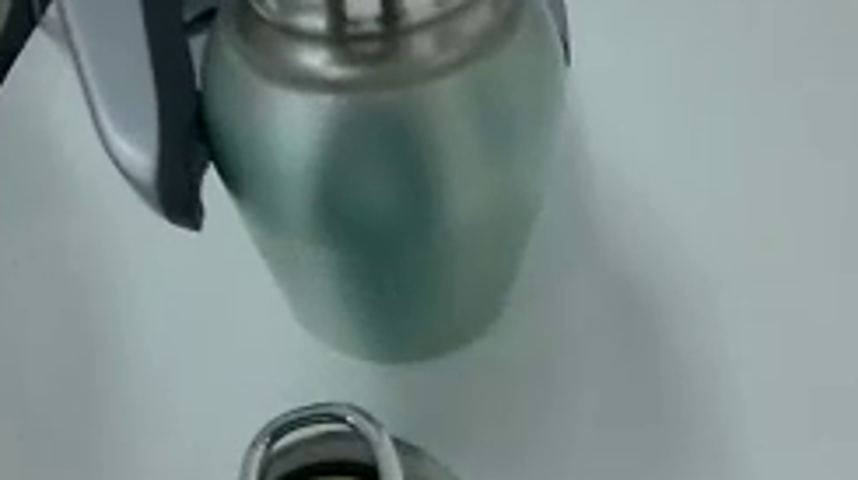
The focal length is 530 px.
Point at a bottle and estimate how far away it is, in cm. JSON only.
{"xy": [379, 64], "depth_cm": 7.4}
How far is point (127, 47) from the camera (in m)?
0.091
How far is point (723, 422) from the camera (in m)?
0.138
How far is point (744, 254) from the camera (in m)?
0.160
